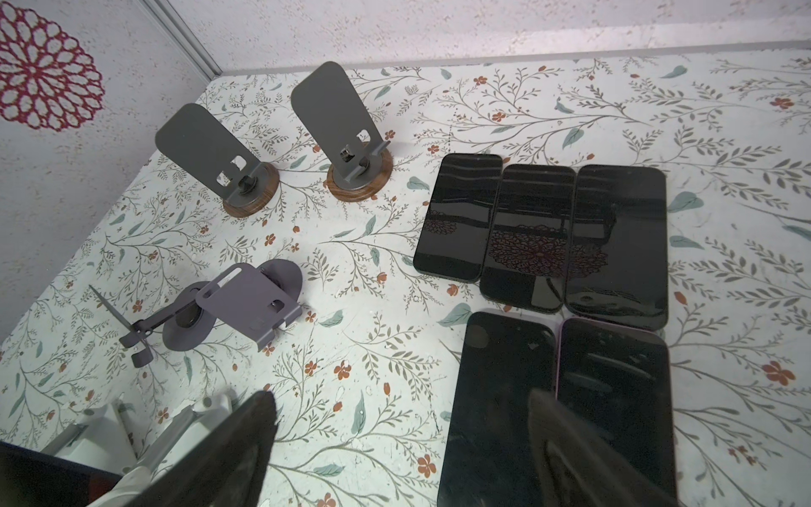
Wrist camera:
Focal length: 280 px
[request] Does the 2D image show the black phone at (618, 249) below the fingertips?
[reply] No
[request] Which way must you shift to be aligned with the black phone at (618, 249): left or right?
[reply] Right
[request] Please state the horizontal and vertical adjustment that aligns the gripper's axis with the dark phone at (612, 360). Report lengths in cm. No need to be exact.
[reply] Right 16 centimetres and down 8 centimetres
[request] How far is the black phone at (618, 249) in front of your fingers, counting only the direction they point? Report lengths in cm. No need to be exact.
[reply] Around 16 centimetres
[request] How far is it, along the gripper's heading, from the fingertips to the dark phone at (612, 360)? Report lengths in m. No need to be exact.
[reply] Around 0.09 metres
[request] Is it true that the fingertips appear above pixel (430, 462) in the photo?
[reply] Yes
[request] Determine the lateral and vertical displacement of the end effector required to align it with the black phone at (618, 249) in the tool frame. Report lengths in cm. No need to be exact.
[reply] Right 19 centimetres and down 3 centimetres
